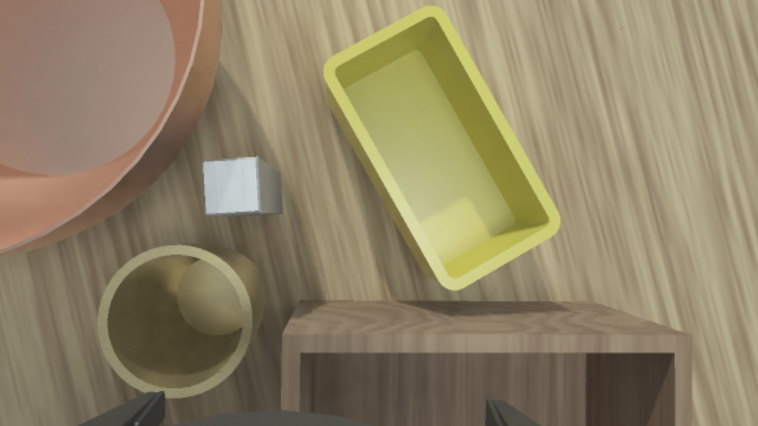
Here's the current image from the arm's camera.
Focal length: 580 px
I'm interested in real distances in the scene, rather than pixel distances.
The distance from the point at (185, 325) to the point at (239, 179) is 9.7 cm.
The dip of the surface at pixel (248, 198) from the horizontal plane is 0°.
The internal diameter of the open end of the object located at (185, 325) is 4.6 cm.
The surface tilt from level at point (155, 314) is 85°.
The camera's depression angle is 86°.
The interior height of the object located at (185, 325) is 6.7 cm.
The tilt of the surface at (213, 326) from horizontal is 0°.
